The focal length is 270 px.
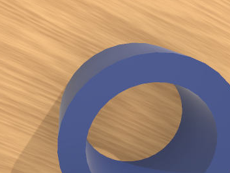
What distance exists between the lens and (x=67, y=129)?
0.469ft

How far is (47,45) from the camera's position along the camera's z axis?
17.6cm

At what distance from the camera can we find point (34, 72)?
17.9cm

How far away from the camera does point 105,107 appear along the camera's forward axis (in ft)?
0.640

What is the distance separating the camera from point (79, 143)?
146mm

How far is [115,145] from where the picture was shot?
0.205 metres

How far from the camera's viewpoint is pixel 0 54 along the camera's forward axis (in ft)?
0.563

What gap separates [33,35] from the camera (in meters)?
0.173
